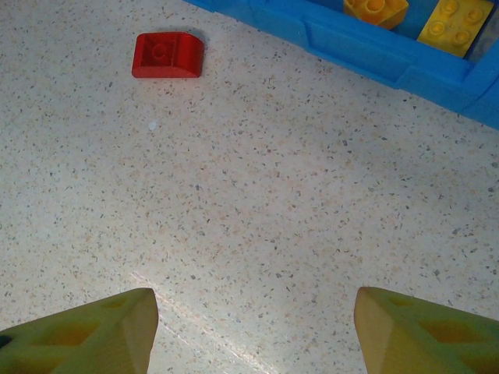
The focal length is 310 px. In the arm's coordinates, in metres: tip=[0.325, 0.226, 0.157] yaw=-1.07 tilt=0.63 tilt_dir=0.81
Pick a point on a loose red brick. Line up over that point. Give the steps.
Loose red brick: pixel (167, 54)
Going straight down, the gripper lands at: (296, 260)
Error right in the image ~ -0.099 m
Error up in the image ~ 0.169 m
Image right, in the arm's axes = (cos(yaw), sin(yaw)) = (cos(-1.07), sin(-1.07)) = (0.480, -0.877)
Image up, in the arm's axes = (-sin(yaw), cos(yaw)) = (0.877, 0.480)
Move = error right * image right + error up * image up = -0.099 * (0.480, -0.877) + 0.169 * (0.877, 0.480) = (0.101, 0.168) m
New position = tip + move = (0.325, 0.226) + (0.101, 0.168) = (0.426, 0.394) m
Length of the move = sqrt(0.101**2 + 0.168**2) = 0.196 m
Already lined up (within 0.02 m)? 0.196 >= 0.02, so no
